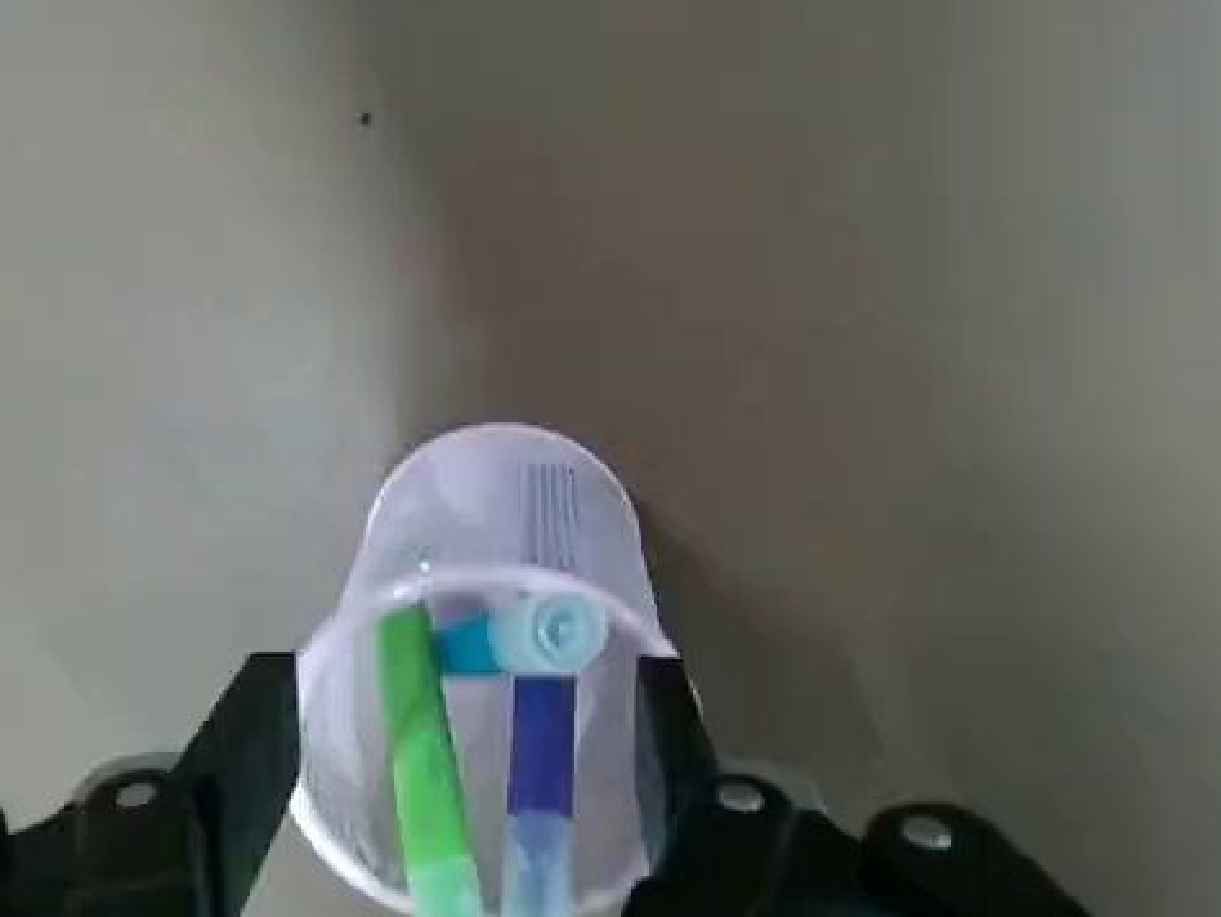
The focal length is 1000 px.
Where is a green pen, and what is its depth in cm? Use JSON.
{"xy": [441, 869], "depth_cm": 20.9}
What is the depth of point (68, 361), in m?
0.282
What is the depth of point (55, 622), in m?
0.307
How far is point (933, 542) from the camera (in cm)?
29.9
